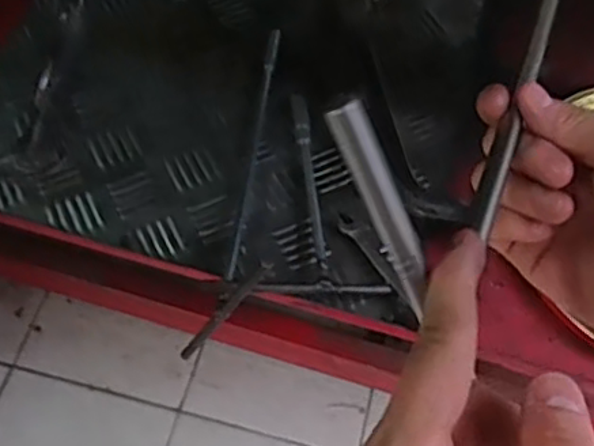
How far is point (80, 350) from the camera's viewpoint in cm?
86.9

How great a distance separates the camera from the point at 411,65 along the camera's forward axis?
0.680 meters

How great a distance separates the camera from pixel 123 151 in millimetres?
613

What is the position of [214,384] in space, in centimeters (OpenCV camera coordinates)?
(-9.3, 18.0, 85.0)

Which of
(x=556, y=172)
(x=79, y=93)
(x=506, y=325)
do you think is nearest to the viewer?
(x=556, y=172)

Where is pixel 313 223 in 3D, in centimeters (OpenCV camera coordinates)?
(1.2, 0.0, 56.1)

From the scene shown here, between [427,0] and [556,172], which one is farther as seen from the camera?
[427,0]

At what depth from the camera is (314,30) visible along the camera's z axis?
67.4 centimetres

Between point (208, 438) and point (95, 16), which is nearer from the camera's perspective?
point (95, 16)

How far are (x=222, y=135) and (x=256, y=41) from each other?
0.367ft

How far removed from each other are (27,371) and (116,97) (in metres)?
0.380

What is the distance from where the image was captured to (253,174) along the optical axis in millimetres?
593

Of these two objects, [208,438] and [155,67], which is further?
[208,438]

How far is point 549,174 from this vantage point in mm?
314

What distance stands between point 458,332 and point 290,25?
51.2 cm

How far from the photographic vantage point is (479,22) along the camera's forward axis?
2.283 feet

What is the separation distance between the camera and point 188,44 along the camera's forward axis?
2.246 feet

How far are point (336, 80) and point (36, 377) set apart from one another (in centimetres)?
49.1

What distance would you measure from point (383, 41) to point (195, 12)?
177 mm

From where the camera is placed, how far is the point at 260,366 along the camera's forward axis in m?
0.864

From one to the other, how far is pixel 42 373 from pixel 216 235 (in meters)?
0.404

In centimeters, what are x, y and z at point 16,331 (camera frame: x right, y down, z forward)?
(-32.8, 12.7, 88.7)

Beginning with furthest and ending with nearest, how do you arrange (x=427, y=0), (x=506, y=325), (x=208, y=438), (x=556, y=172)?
(x=208, y=438) → (x=427, y=0) → (x=506, y=325) → (x=556, y=172)
